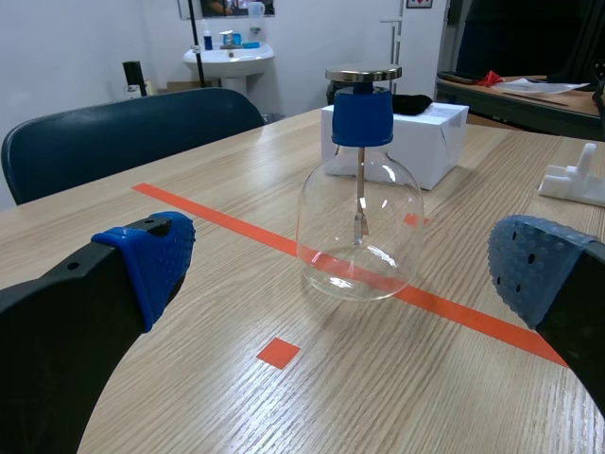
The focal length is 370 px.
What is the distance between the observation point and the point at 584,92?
2.919 ft

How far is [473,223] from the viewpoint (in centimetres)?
37.4

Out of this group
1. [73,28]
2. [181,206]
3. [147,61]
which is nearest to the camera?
[181,206]

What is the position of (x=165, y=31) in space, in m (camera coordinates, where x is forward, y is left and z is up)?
(2.330, 0.885, 1.279)

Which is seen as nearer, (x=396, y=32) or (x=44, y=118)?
(x=44, y=118)

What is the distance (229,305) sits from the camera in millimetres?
273

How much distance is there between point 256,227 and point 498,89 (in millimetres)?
904

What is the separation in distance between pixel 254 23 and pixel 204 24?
1.055ft

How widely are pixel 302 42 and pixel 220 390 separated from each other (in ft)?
8.762

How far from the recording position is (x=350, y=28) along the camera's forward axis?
8.100 ft

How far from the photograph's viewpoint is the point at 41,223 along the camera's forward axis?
39.2 cm

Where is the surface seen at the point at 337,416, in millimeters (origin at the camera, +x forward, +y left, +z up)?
(195, -16, -97)

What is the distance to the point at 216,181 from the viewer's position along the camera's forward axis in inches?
19.06

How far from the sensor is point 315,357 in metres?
0.230

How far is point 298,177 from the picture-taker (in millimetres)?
492

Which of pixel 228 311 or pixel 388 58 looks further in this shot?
pixel 388 58

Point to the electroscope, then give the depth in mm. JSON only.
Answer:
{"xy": [359, 189], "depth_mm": 228}

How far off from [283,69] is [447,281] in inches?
100.58
